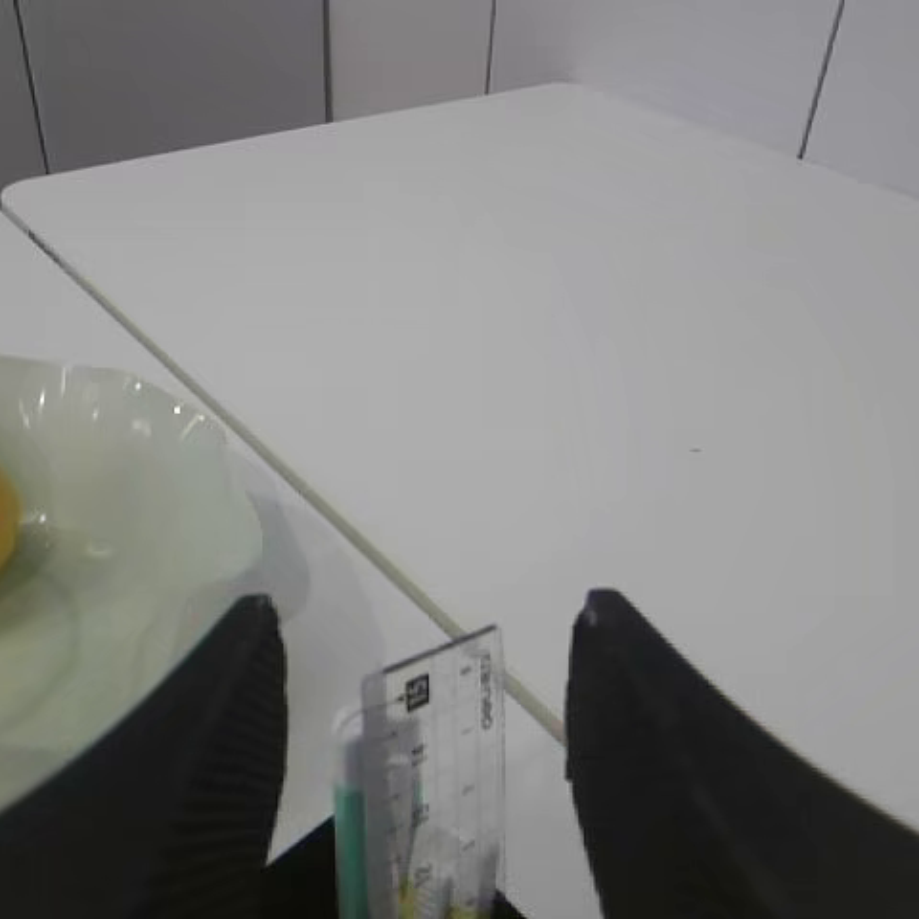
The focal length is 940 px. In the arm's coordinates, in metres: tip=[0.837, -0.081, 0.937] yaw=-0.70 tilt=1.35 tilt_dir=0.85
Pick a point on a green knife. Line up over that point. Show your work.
Green knife: at (357, 826)
Spot straight below the gripper: (396, 828)
Error right in the image ≈ -0.006 m
Error up in the image ≈ 0.001 m
Image right, in the arm's axes = (cos(yaw), sin(yaw)) = (cos(-0.70), sin(-0.70)) = (0.765, -0.644)
Image up, in the arm's axes = (-sin(yaw), cos(yaw)) = (0.644, 0.765)
Move = error right · image right + error up · image up = -0.006 · (0.765, -0.644) + 0.001 · (0.644, 0.765) = (-0.004, 0.005) m
Goal = tip + move = (0.837, -0.081) + (-0.004, 0.005) = (0.833, -0.076) m
Distance to move = √((-0.004)² + 0.005²) = 0.006 m
Lined up before moving (within 0.02 m)? 0.006 < 0.02, so yes
